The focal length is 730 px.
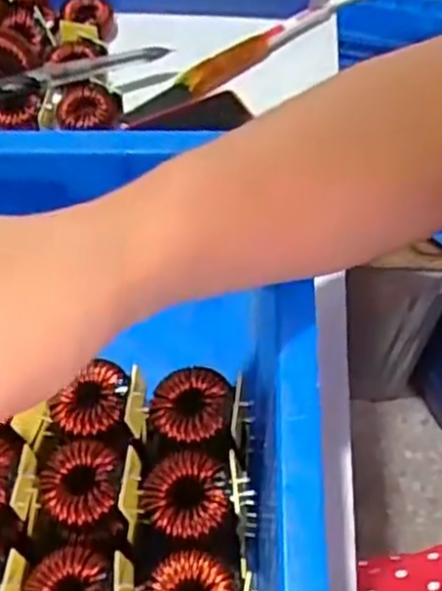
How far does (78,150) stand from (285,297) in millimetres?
122

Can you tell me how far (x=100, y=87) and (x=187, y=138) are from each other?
157 mm

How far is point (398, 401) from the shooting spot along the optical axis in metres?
1.134

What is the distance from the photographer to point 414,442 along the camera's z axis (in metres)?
1.099

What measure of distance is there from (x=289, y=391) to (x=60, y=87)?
300 millimetres

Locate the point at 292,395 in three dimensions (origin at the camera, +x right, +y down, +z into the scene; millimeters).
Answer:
(26, 37, 267)

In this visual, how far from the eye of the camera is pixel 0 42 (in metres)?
0.459

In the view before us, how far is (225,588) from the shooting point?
25.7cm

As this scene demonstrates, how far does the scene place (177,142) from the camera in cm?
34.1

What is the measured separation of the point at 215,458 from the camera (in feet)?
0.945

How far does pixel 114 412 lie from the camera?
29.8 cm

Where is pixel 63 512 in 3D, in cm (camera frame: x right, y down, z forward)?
(-6.2, 8.6, 27.7)

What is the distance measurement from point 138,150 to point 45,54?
0.659 ft

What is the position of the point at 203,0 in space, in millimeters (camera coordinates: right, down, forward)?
(-14, -201, 526)

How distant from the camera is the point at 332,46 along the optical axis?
0.552 meters

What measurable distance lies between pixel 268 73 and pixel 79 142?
8.56 inches

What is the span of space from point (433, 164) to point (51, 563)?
8.59 inches

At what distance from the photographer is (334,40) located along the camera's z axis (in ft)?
1.822
